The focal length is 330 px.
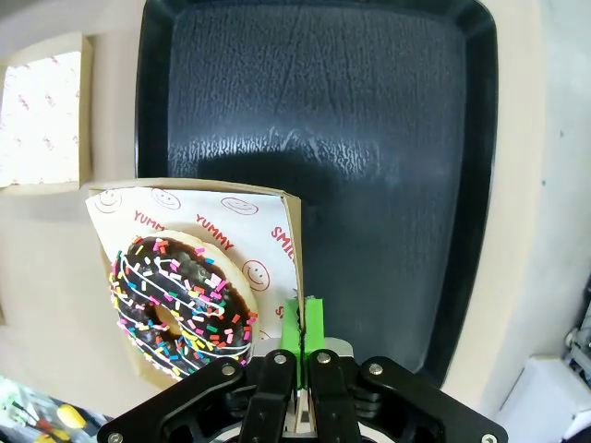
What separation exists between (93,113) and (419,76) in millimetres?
290

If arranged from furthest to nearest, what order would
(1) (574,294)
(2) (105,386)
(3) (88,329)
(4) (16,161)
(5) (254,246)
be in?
1. (1) (574,294)
2. (2) (105,386)
3. (3) (88,329)
4. (4) (16,161)
5. (5) (254,246)

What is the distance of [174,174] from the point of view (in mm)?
267

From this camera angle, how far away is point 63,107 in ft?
0.832

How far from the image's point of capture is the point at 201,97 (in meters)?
0.250

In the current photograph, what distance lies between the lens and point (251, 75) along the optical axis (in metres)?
0.245

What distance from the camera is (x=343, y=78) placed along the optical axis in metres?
0.245

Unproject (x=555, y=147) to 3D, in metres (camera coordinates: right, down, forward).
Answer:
(1.064, -0.338, 1.057)

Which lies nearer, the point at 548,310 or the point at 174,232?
the point at 174,232

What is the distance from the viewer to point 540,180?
0.877 ft

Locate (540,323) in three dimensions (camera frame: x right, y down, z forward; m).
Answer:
(1.216, 0.470, 1.312)

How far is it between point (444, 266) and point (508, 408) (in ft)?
5.975

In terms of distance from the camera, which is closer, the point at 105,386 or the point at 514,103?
the point at 514,103

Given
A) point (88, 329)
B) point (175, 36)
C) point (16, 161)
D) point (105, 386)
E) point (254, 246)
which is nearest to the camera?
point (254, 246)

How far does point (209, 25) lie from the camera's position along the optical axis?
23.4 centimetres

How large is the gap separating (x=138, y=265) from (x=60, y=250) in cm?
21.2

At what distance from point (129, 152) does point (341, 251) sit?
206 mm

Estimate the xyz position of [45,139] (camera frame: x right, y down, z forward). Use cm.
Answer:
(-25.4, -9.1, 26.3)

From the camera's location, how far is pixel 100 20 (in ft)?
0.763

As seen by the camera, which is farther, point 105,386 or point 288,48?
point 105,386

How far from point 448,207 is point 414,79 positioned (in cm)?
11.3

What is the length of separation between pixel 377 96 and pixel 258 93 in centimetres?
9.5

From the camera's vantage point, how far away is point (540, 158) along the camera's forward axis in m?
0.261
